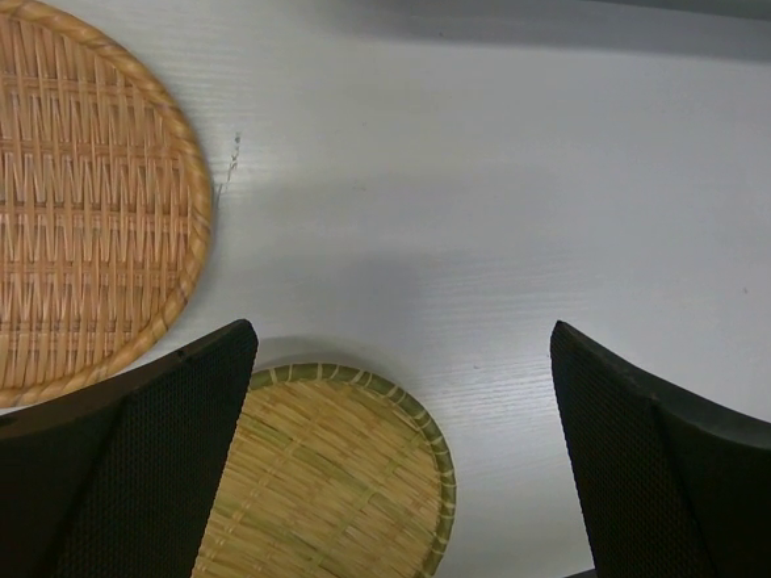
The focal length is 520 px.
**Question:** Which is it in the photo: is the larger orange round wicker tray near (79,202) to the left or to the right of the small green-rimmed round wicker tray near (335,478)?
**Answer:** left

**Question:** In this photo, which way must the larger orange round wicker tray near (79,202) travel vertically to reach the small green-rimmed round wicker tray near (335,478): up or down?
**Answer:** down

